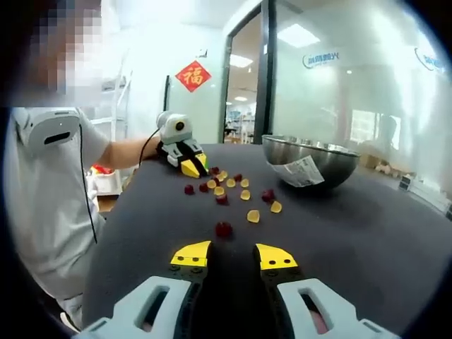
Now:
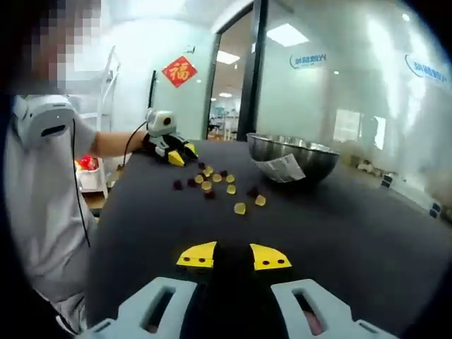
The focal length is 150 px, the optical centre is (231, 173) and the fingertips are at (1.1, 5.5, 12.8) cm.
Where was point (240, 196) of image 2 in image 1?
[254, 202]
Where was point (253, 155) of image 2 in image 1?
[269, 158]
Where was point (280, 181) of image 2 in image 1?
[298, 186]
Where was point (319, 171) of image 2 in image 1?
[338, 173]
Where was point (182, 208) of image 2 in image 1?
[192, 215]
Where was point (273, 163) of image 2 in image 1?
[290, 166]
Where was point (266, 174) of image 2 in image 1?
[283, 178]
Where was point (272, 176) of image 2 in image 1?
[290, 181]
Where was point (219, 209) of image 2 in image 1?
[231, 216]
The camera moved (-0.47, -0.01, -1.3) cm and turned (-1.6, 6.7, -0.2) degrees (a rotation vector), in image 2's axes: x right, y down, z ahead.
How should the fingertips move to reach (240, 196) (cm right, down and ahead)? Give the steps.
In image 1: (254, 202)
Lens distortion: small
With the camera's turn undone = (254, 202) rotated by (1.6, -6.7, 0.2) degrees = (236, 197)
Parallax in x = 236 - 240 = -4 px, too small to triangulate
Depth ≈ 22.5 cm
Right of the camera = (x - centre x) × depth / focal length = (240 - 231) × 22.5 / 150 = 1.4 cm
Down from the camera = (y - centre y) × depth / focal length = (196 - 173) × 22.5 / 150 = 3.5 cm
Offset = (right, down, depth) - fingertips = (1.4, 3.5, 22.5) - (1.1, 5.5, 12.8) = (0.3, -2.0, 9.7) cm
Between the fingers? no
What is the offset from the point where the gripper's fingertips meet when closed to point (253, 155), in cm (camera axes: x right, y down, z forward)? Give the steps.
In image 1: (269, 158)
Lens distortion: small
With the camera's turn undone = (269, 158) rotated by (1.6, -6.7, 0.2) degrees = (251, 154)
Parallax in x = 251 - 253 = -2 px, too small to triangulate
Depth ≈ 28.1 cm
Right of the camera = (x - centre x) × depth / focal length = (253 - 231) × 28.1 / 150 = 4.1 cm
Down from the camera = (y - centre y) × depth / focal length = (155 - 173) × 28.1 / 150 = -3.4 cm
Offset = (right, down, depth) - fingertips = (4.1, -3.4, 28.1) - (1.1, 5.5, 12.8) = (3.0, -8.9, 15.3) cm
Between the fingers? no
